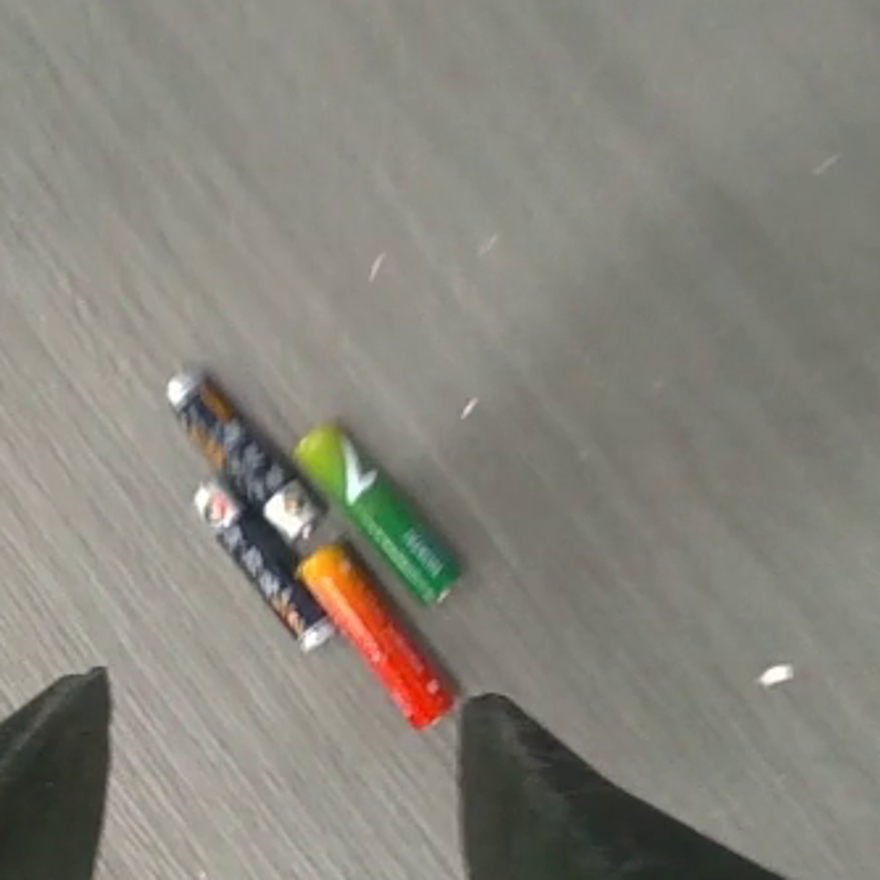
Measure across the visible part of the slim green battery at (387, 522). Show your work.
Actual size ~ 4.3 cm
Edge pixels: (307, 434), (447, 589)
Size in pixels = sqrt((447 - 307)**2 + (589 - 434)**2) = 209 px
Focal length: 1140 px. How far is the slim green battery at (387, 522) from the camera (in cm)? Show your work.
Depth = focal length * actual size / size in pixels = 1140 * 4.3 / 209 = 23.5 cm
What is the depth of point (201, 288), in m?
0.244
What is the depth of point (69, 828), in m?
0.121
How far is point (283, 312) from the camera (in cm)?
24.0
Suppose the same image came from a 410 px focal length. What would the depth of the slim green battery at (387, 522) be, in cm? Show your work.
Depth = focal length * actual size / size in pixels = 410 * 4.3 / 209 = 8.4 cm
